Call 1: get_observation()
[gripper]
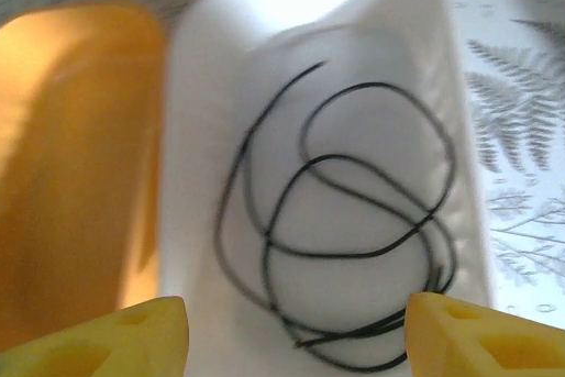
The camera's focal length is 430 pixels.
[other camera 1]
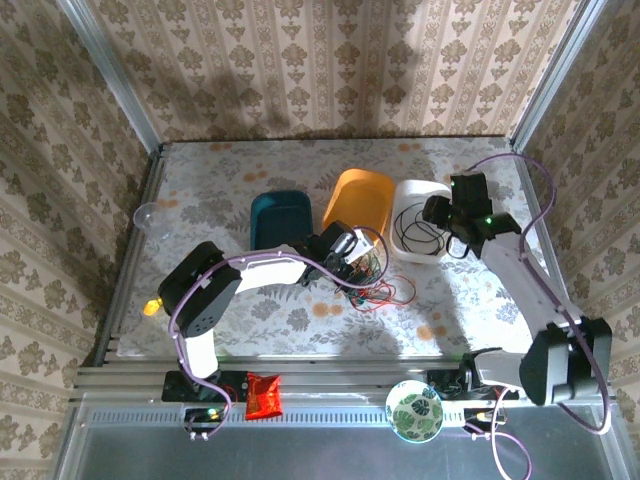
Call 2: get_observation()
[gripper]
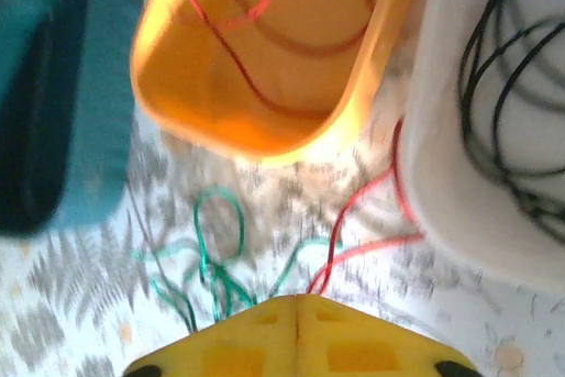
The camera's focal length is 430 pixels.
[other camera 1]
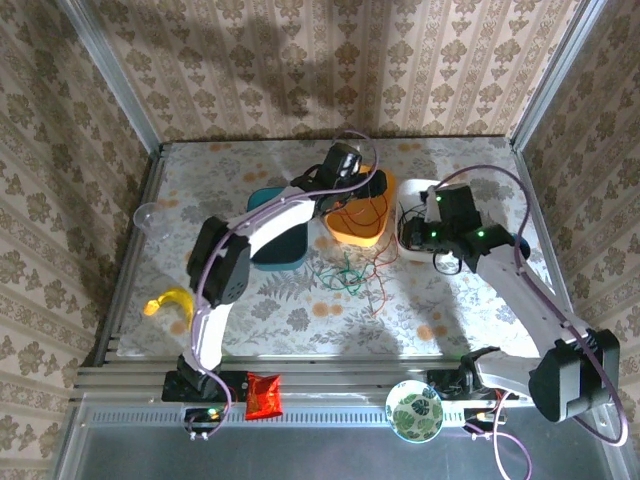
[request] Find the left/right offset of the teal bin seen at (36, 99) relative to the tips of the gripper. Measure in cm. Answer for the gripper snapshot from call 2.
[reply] 25.2 left
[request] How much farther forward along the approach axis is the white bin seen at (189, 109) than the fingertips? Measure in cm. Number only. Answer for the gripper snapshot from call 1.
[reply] 17.1
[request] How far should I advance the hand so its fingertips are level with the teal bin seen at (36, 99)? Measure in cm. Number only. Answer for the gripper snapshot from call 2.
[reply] 34.0
